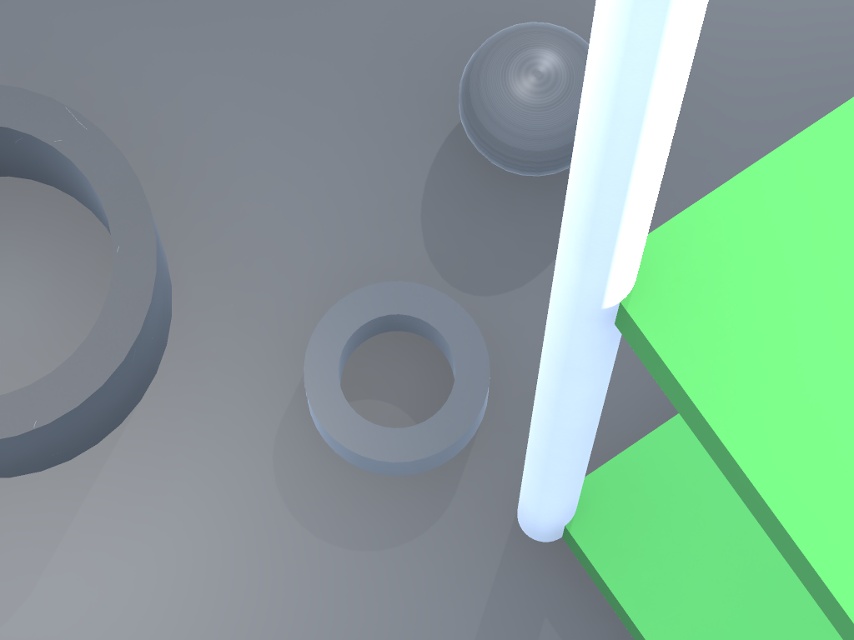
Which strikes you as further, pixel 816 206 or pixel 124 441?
pixel 124 441

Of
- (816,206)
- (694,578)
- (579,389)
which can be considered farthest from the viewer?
(694,578)

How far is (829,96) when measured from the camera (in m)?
0.85

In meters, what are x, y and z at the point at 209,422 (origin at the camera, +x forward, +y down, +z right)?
(0.823, 0.028, -0.061)

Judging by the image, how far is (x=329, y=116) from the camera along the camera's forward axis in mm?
845

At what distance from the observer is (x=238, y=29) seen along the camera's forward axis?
0.85 m

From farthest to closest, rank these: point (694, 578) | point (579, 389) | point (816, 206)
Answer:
1. point (694, 578)
2. point (579, 389)
3. point (816, 206)

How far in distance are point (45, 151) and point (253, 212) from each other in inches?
2.62

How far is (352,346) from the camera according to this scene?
2.692 ft

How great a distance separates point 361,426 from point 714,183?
0.13 meters

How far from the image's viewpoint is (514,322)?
83.0 centimetres

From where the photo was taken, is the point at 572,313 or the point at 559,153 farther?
the point at 559,153

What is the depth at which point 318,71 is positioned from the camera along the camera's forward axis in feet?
2.78

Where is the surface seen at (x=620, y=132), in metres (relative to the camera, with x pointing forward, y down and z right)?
(0.459, -0.029, 0.030)

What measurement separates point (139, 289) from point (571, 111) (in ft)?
0.42

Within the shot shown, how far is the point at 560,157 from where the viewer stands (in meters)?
0.81

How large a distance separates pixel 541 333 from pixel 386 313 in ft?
0.15

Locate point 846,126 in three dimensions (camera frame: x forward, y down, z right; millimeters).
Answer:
(573, -38, 81)

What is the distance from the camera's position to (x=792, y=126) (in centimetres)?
84.4

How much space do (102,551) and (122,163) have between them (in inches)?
4.27

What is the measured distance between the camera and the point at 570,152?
0.81m

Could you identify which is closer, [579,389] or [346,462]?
[579,389]

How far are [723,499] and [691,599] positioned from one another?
29 mm
